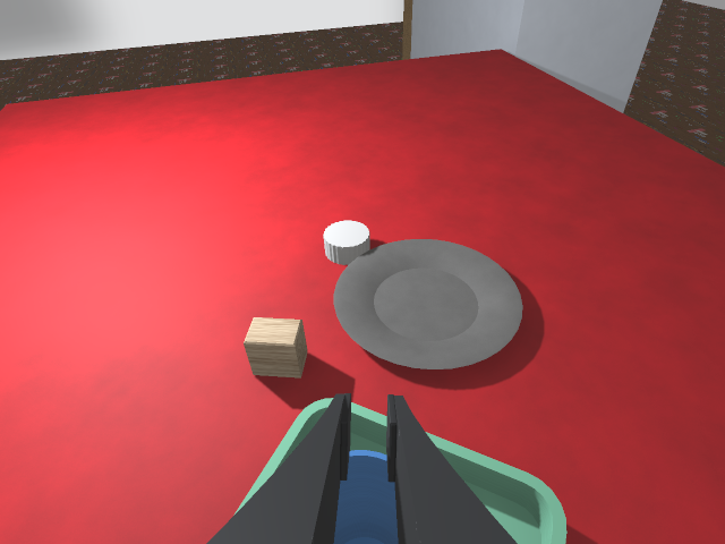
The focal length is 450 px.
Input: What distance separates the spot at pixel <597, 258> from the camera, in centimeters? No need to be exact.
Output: Approx. 49 centimeters
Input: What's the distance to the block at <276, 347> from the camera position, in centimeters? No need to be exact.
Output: Approx. 36 centimeters
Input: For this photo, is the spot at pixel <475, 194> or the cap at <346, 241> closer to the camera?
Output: The cap at <346, 241>
